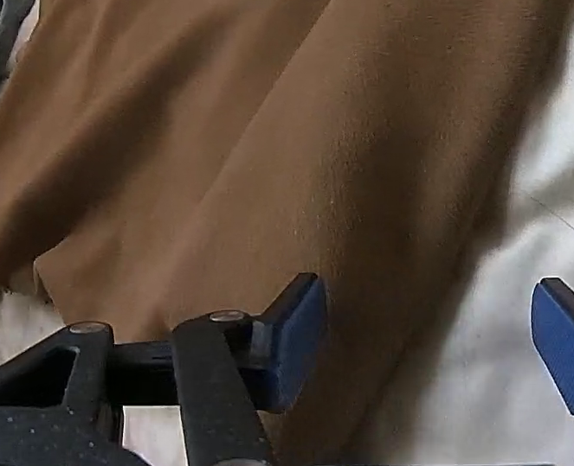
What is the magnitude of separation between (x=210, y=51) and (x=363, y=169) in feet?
0.379

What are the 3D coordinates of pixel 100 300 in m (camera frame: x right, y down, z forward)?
(-0.079, 0.029, 0.264)

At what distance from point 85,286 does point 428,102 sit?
0.184 meters

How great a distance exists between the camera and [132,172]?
293 mm

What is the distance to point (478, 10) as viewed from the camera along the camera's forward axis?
0.168 meters

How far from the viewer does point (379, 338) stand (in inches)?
7.01

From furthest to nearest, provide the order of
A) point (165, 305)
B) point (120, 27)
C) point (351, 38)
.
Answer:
point (120, 27) → point (165, 305) → point (351, 38)

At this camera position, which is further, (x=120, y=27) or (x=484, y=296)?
(x=120, y=27)

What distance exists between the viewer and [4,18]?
0.532m

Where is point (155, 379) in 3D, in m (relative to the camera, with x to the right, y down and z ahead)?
(-0.020, 0.022, 0.094)

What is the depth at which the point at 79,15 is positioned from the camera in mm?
394

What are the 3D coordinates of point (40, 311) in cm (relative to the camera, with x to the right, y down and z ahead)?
(-14.9, 5.0, 36.9)

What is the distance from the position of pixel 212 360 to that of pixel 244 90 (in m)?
0.170

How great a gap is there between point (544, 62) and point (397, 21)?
0.045 meters

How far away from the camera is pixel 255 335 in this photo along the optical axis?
0.106 meters

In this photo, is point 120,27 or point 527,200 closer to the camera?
point 527,200

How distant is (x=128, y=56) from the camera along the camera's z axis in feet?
1.039

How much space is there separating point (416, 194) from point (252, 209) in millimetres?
51

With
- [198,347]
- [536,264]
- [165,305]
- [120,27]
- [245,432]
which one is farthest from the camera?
[120,27]

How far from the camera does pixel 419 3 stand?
0.178 metres

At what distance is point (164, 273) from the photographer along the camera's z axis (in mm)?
226

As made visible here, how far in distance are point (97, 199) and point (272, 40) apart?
0.416 ft

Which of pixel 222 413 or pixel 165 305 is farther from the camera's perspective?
pixel 165 305
